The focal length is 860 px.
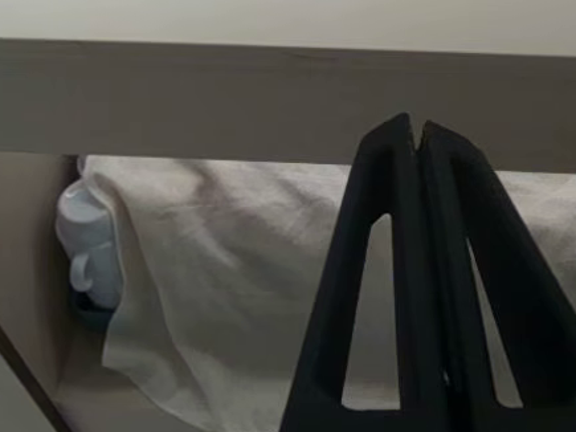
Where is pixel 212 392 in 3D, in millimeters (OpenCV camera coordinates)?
(-74, 173, 858)

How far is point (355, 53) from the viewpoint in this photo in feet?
1.442

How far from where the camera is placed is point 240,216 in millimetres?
794

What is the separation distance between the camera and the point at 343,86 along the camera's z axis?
18.07 inches

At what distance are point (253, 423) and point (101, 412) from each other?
0.530ft

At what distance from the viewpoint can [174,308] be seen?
2.762 feet

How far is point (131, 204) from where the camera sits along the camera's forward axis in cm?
79.4

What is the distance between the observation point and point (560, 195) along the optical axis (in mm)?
748

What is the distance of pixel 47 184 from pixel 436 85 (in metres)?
0.461

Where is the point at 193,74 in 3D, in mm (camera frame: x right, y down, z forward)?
(-51, -76, 466)

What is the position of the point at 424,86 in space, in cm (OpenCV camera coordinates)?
(7.2, -6.9, 45.1)

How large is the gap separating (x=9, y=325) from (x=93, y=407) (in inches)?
6.38

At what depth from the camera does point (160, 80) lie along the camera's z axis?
0.473 metres

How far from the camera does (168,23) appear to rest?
45.9 centimetres

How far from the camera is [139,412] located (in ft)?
2.892
